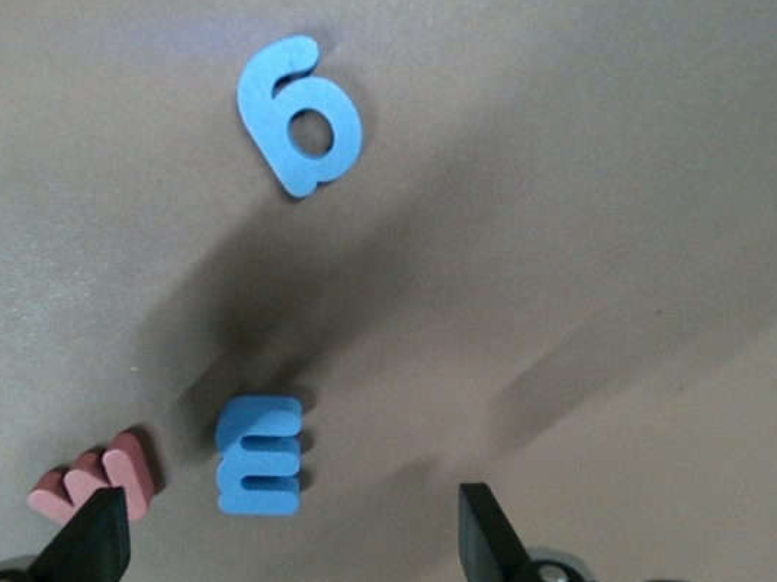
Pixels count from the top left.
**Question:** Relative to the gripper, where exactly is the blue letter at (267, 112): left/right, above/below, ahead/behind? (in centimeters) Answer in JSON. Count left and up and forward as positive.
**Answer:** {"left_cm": 0.4, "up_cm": 10.3, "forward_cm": -2.5}

